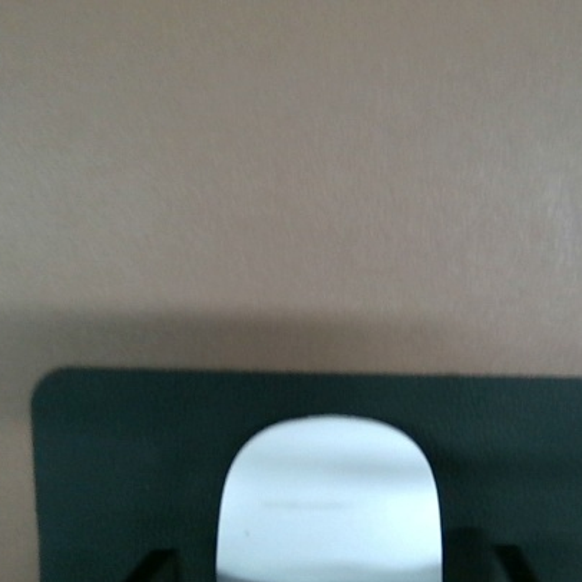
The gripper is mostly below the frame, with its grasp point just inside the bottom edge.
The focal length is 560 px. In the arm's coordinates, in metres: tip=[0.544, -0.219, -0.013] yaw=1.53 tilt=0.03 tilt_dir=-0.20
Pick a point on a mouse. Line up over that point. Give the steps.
Mouse: at (328, 551)
Spot straight below the gripper: (338, 560)
Error right in the picture ≈ 0.000 m
Error up in the picture ≈ 0.012 m
Picture right, in the arm's axes = (cos(yaw), sin(yaw)) = (cos(1.53), sin(1.53)) = (0.041, 0.999)
Picture up, in the arm's axes = (-sin(yaw), cos(yaw)) = (-0.999, 0.041)
Move = error right · picture right + error up · picture up = 0.000 · (0.041, 0.999) + 0.012 · (-0.999, 0.041) = (-0.012, 0.000) m
Target = tip + move = (0.544, -0.219) + (-0.012, 0.000) = (0.532, -0.219) m
Distance to move = √((-0.012)² + 0.000²) = 0.012 m
Already lined up (within 0.02 m)? 0.012 < 0.02, so yes
